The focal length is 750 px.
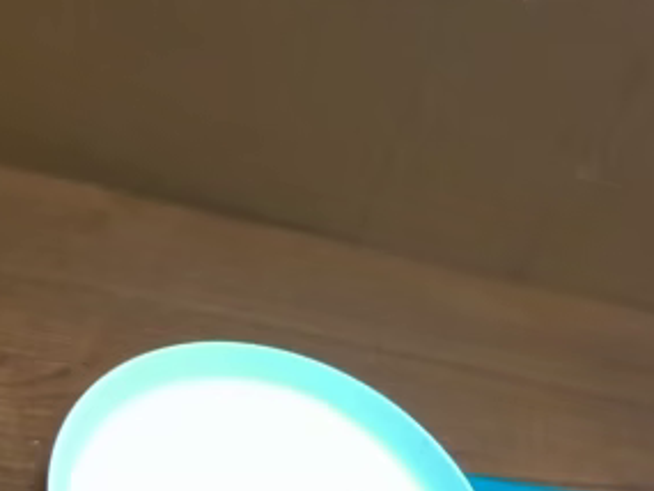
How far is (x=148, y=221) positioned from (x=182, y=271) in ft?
0.249

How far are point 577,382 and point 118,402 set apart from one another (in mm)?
346

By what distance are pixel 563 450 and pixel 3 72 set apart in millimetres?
470

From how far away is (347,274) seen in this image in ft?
1.918

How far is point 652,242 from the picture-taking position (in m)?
0.669

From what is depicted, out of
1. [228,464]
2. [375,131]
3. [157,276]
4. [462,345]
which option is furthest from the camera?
[375,131]

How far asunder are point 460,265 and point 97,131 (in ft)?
1.052

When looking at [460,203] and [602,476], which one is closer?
[602,476]

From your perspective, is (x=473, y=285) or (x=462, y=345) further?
(x=473, y=285)

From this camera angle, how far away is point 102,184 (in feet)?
1.957

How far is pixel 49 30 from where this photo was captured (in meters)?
0.539

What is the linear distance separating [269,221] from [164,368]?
305mm

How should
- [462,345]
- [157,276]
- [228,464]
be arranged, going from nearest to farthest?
[228,464] < [157,276] < [462,345]

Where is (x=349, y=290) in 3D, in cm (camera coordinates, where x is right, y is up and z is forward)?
(1.4, -3.3, 55.7)

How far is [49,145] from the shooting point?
57.9cm

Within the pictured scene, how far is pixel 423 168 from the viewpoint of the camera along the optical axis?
615 millimetres

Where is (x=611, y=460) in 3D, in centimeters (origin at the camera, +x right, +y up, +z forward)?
(16.3, -12.6, 46.2)

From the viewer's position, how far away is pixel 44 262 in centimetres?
46.1

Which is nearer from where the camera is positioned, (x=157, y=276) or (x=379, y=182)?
(x=157, y=276)

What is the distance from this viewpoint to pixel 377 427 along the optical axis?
0.357 metres

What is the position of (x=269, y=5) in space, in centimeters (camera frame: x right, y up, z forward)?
(-4.3, 16.9, 54.2)

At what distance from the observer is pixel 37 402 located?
341 millimetres

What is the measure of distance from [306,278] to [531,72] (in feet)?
0.723
